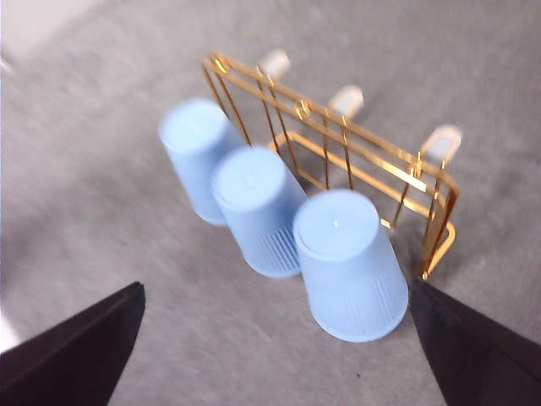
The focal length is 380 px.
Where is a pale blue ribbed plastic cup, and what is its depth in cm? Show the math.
Location: (356, 285)
Opposite edges: (303, 276), (394, 255)
Apparent size = sqrt((394 - 303)**2 + (276 - 255)**2) = 93 px
Real size ~ 6.5 cm
Depth = focal length * real size / apparent size = 380 * 6.5 / 93 = 26.6 cm
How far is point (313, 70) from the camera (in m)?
0.515
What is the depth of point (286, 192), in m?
0.275
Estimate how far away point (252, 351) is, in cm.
36.3
